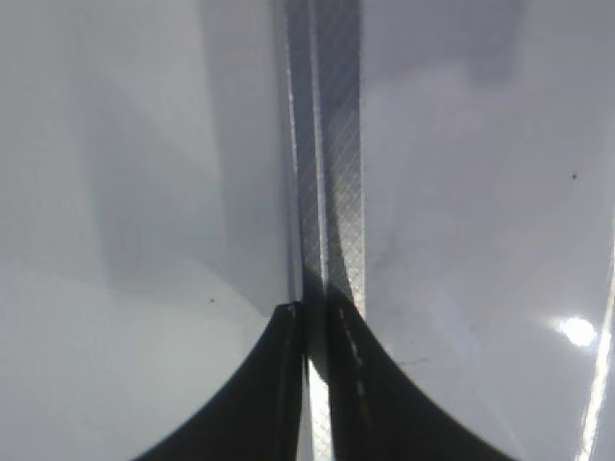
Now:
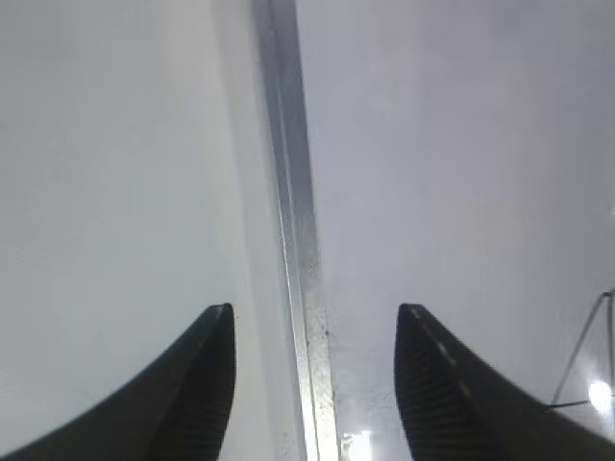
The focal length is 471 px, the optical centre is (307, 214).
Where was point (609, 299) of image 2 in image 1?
out of view
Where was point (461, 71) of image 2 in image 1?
out of view
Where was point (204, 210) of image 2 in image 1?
[130, 86]
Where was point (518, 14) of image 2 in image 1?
out of view
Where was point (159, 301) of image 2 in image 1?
[49, 268]
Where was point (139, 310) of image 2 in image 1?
[10, 285]
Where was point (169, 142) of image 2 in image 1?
out of view
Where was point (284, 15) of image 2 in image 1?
out of view
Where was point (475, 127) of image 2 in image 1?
out of view
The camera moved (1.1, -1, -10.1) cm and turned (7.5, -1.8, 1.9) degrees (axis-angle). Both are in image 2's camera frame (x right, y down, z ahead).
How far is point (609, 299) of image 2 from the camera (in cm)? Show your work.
In image 1: out of view, so can't triangulate
Depth by eye: about 23.6 cm
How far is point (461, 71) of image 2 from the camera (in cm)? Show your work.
In image 1: out of view, so can't triangulate
Depth by eye: about 19.9 cm
